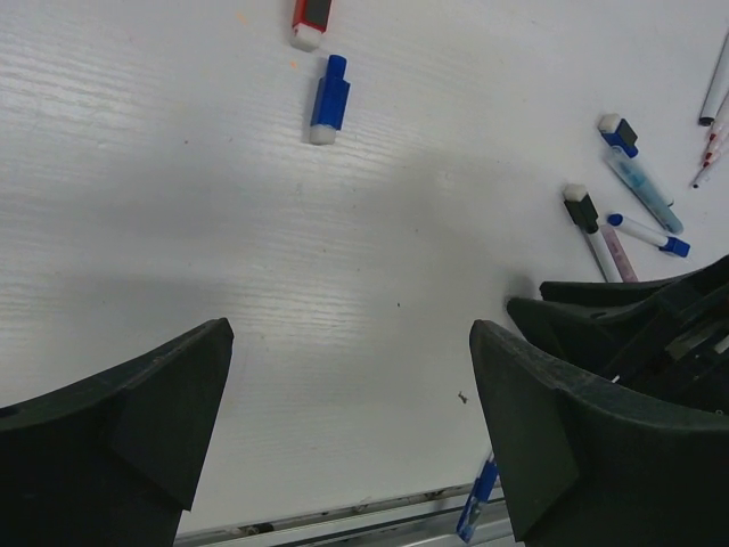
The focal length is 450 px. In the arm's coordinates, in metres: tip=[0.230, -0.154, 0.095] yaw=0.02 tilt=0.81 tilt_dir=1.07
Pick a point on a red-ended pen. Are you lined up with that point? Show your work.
Red-ended pen: at (308, 23)
Going straight down, the gripper lands at: (276, 280)
Gap right in the picture ≈ 0.016 m
Gap up in the picture ≈ 0.117 m
Picture right, in the arm's axes = (cos(yaw), sin(yaw)) = (cos(0.02), sin(0.02)) = (1.000, 0.020)
Picture up, in the arm's axes = (-sin(yaw), cos(yaw)) = (-0.020, 1.000)
Move = gap right * picture right + gap up * picture up = 0.016 * (1.000, 0.020) + 0.117 * (-0.020, 1.000) = (0.014, 0.117) m
Goal = tip + move = (0.230, -0.154) + (0.014, 0.117) = (0.244, -0.037) m
Length of the move = sqrt(0.014^2 + 0.117^2) = 0.118 m
Lined up (within 0.02 m)? 0.118 >= 0.02, so no
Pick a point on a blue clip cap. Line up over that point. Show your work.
Blue clip cap: at (677, 247)
Going straight down, the gripper lands at: (276, 280)
Gap right in the picture ≈ 0.336 m
Gap up in the picture ≈ -0.008 m, ignoring height (the point only appears above the landing spot because of the viewpoint)
Picture right, in the arm's axes = (cos(yaw), sin(yaw)) = (cos(0.02), sin(0.02)) = (1.000, 0.020)
Picture up, in the arm's axes = (-sin(yaw), cos(yaw)) = (-0.020, 1.000)
Move = gap right * picture right + gap up * picture up = 0.336 * (1.000, 0.020) + (-0.008) * (-0.020, 1.000) = (0.336, -0.001) m
Goal = tip + move = (0.230, -0.154) + (0.336, -0.001) = (0.566, -0.155) m
Length of the move = sqrt(0.336^2 + (-0.001)^2) = 0.336 m
Lined up before moving (within 0.02 m)? 0.336 >= 0.02, so no
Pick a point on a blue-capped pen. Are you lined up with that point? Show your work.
Blue-capped pen: at (484, 483)
Going straight down, the gripper lands at: (276, 280)
Gap right in the picture ≈ 0.150 m
Gap up in the picture ≈ -0.173 m
Picture right, in the arm's axes = (cos(yaw), sin(yaw)) = (cos(0.02), sin(0.02)) = (1.000, 0.020)
Picture up, in the arm's axes = (-sin(yaw), cos(yaw)) = (-0.020, 1.000)
Move = gap right * picture right + gap up * picture up = 0.150 * (1.000, 0.020) + (-0.173) * (-0.020, 1.000) = (0.153, -0.170) m
Goal = tip + move = (0.230, -0.154) + (0.153, -0.170) = (0.383, -0.324) m
Length of the move = sqrt(0.153^2 + (-0.170)^2) = 0.229 m
Lined up (within 0.02 m)? 0.229 >= 0.02, so no
